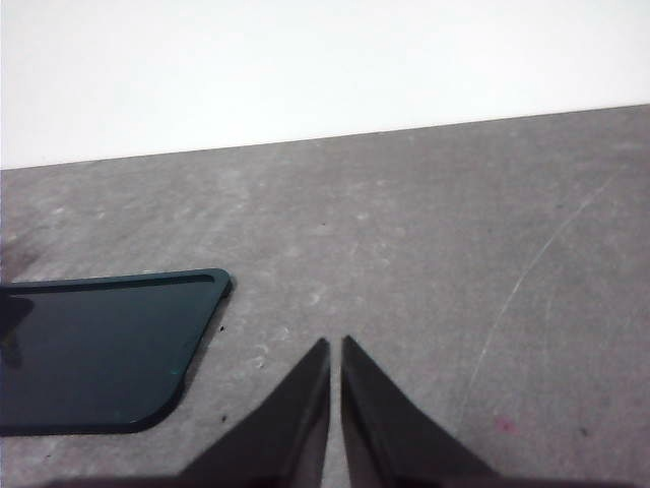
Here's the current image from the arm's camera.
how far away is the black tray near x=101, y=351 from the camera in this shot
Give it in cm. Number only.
33.5

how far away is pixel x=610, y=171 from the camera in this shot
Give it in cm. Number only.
46.2

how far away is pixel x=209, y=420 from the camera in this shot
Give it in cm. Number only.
27.0

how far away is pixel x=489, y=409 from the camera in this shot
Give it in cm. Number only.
24.7

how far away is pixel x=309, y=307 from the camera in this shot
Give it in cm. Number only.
34.7

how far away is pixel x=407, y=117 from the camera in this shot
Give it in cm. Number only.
66.2

